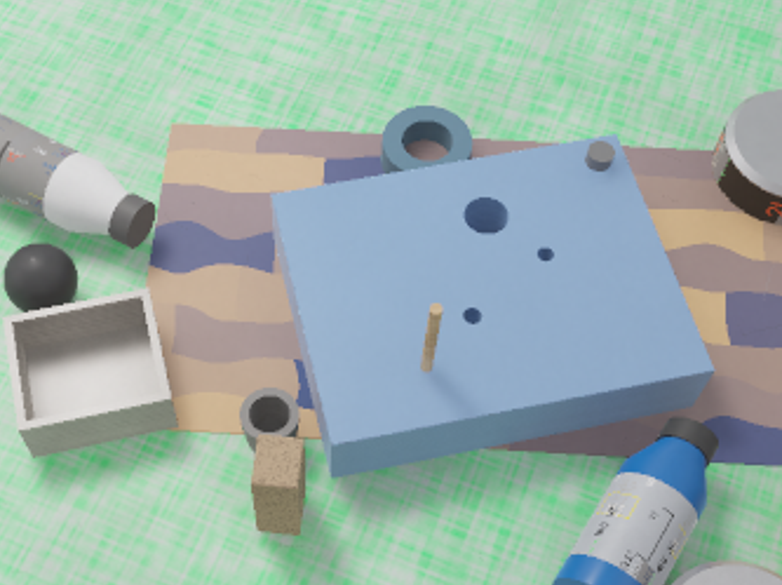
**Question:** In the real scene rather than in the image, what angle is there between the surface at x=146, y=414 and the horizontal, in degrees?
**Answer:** roughly 88 degrees

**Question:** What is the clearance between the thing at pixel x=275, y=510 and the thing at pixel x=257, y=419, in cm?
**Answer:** roughly 1.3 cm

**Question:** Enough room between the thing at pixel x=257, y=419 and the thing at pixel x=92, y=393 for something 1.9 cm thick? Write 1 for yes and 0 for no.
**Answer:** 1

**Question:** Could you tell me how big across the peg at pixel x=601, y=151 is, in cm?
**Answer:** roughly 1.6 cm

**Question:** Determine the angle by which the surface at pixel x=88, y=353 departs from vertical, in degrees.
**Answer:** roughly 90 degrees

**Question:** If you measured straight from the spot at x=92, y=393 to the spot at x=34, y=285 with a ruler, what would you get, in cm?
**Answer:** roughly 6.9 cm

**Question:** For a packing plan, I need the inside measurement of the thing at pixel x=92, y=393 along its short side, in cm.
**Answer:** roughly 6.3 cm

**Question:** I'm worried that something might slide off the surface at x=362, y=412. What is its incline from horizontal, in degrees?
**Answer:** roughly 0 degrees

